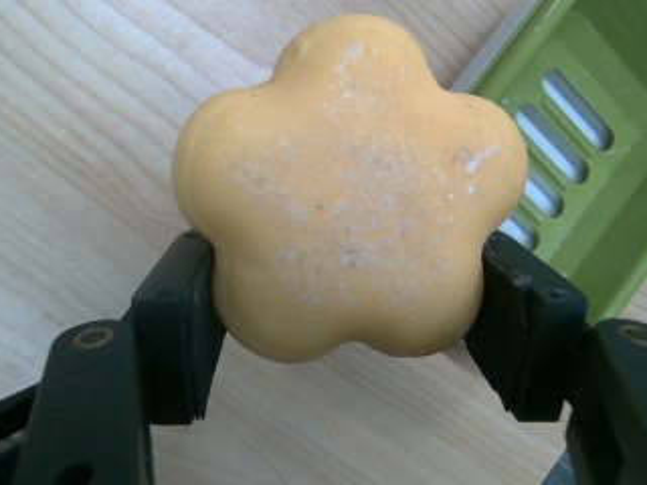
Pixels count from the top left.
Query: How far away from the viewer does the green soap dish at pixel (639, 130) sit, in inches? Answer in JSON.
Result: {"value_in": 7}
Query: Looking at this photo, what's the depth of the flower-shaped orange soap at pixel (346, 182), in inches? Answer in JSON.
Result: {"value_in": 3}
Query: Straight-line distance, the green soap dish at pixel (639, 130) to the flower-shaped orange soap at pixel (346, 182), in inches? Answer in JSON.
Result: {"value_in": 7}
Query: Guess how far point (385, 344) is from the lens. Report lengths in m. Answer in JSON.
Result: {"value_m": 0.08}
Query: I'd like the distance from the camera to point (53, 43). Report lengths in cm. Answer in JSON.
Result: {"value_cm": 14}
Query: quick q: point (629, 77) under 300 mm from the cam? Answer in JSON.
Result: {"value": true}
